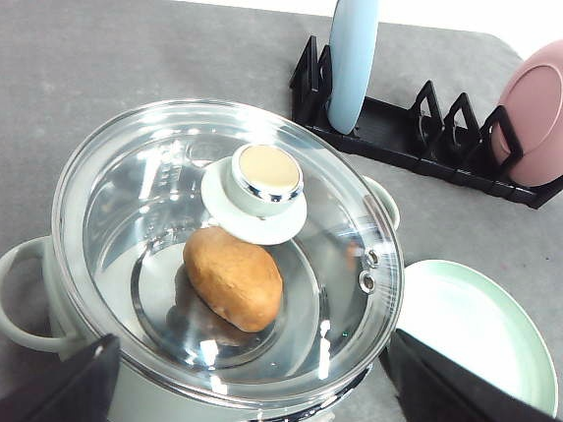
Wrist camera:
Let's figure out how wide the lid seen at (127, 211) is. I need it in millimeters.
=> 237 millimeters
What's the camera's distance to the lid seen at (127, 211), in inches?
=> 14.1 inches
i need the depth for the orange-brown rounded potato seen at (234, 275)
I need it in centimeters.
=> 33.3 centimeters
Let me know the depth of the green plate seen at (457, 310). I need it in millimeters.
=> 522 millimeters
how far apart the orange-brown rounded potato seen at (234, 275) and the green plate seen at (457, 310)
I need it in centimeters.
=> 31.8 centimeters
